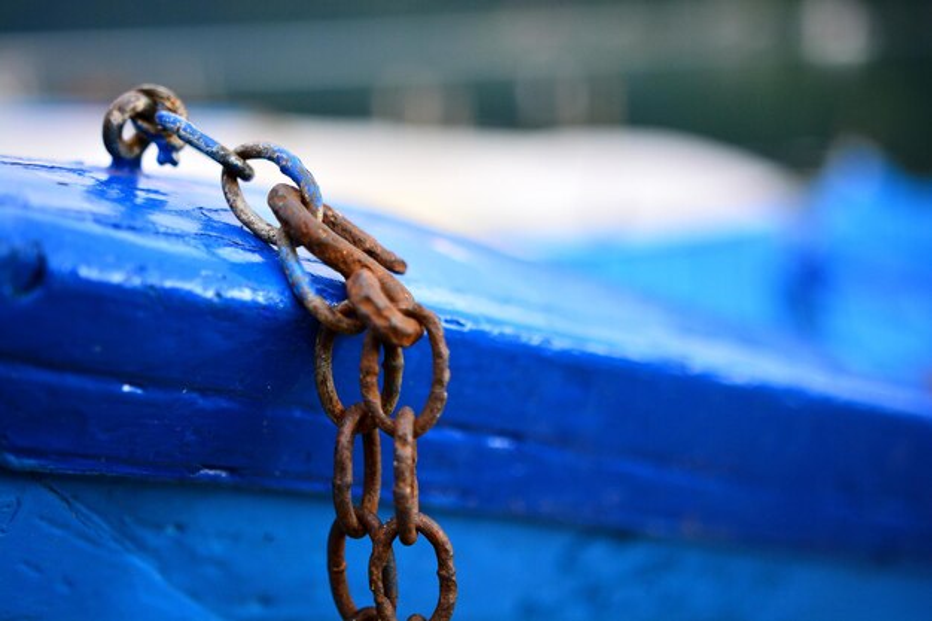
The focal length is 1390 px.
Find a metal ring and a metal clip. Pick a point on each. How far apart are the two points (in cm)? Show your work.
Metal ring: pixel (405, 477), depth ≈ 34.2 cm
Metal clip: pixel (353, 265), depth ≈ 37.1 cm
Difference across the image ≈ 5.5 cm
Depth difference = 37.1 − 34.2 = 2.9 cm
Straight-line distance = √(difference across the image² + depth difference²) = √(5.5² + 2.9²) = 6.2 cm
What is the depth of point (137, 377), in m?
0.367
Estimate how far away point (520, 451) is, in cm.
46.9
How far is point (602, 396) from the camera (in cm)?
48.4
